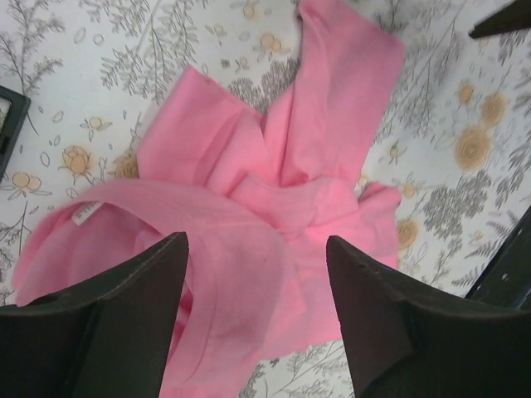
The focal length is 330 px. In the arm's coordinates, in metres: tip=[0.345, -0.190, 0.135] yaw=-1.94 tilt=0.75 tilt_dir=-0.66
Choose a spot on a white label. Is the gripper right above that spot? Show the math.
White label: at (80, 215)
Going straight down, the gripper lands at: (238, 221)
Offset right in the image ≈ -0.096 m
Offset up in the image ≈ -0.001 m
Image right, in the arm's axes = (cos(yaw), sin(yaw)) = (cos(-1.94), sin(-1.94)) = (-0.361, -0.933)
Image up, in the arm's axes = (-sin(yaw), cos(yaw)) = (0.933, -0.361)
Move = offset right * image right + offset up * image up = -0.096 * (-0.361, -0.933) + (-0.001) * (0.933, -0.361) = (0.034, 0.090) m
Goal = tip + move = (0.345, -0.190) + (0.034, 0.090) = (0.379, -0.100) m
Length of the move = sqrt(0.034^2 + 0.090^2) = 0.096 m
Lined up (within 0.02 m)? 0.096 >= 0.02, so no
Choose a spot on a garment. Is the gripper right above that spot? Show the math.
Garment: at (257, 186)
Going straight down, the gripper lands at: (238, 221)
Offset right in the image ≈ 0.021 m
Offset up in the image ≈ 0.016 m
Image right, in the arm's axes = (cos(yaw), sin(yaw)) = (cos(-1.94), sin(-1.94)) = (-0.361, -0.933)
Image up, in the arm's axes = (-sin(yaw), cos(yaw)) = (0.933, -0.361)
Move = offset right * image right + offset up * image up = 0.021 * (-0.361, -0.933) + 0.016 * (0.933, -0.361) = (0.007, -0.025) m
Goal = tip + move = (0.345, -0.190) + (0.007, -0.025) = (0.352, -0.215) m
Length of the move = sqrt(0.007^2 + (-0.025)^2) = 0.026 m
Lined up (within 0.02 m)? 0.026 >= 0.02, so no
